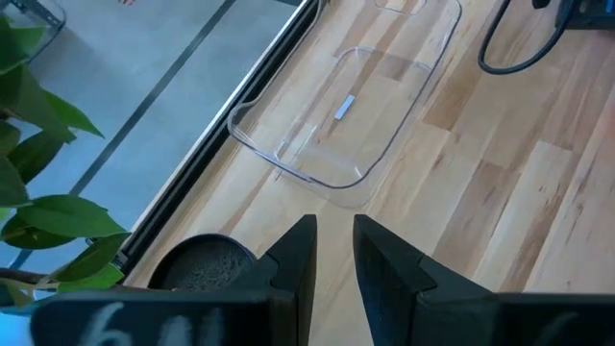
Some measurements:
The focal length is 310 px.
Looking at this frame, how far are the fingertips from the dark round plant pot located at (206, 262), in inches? I estimate 9.3 inches.
